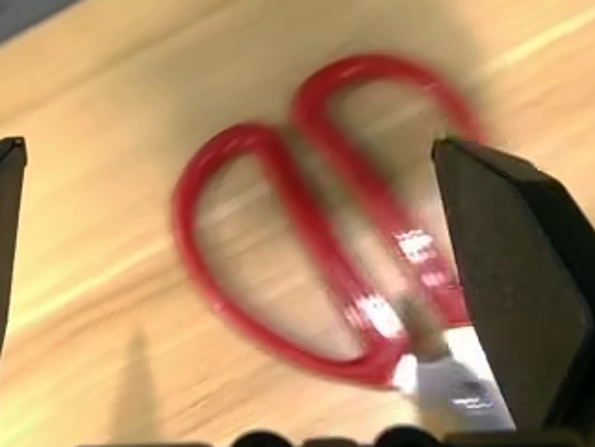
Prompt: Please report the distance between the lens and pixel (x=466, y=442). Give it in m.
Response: Close to 0.069 metres.

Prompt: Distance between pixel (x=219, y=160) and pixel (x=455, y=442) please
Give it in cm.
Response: Estimated: 17.9 centimetres.

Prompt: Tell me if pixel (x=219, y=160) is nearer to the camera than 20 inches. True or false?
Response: True.

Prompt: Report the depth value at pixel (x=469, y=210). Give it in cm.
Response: That's 12.2 centimetres.

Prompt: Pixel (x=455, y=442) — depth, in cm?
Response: Maybe 6.9 centimetres.

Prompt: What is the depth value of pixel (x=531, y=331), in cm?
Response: I'd say 10.1 centimetres.

